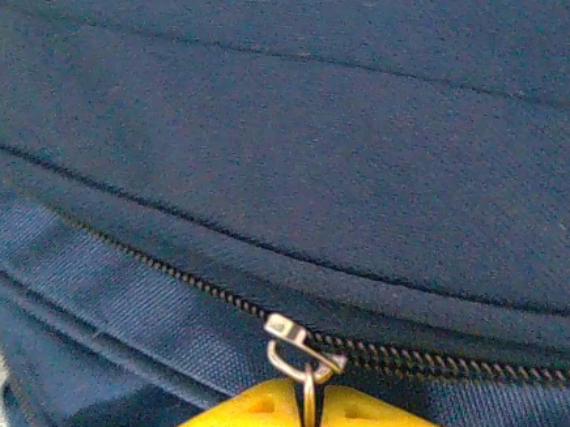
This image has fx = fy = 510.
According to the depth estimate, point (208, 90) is 12.0cm from the camera.
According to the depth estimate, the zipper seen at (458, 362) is 8.6cm from the camera.
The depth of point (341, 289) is 9.3cm.
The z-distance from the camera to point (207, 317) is 10.7cm.
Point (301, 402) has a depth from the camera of 8.4cm.
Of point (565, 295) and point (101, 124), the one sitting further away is point (101, 124).
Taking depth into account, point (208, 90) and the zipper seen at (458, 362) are 8.0cm apart.
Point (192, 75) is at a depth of 12.3cm.
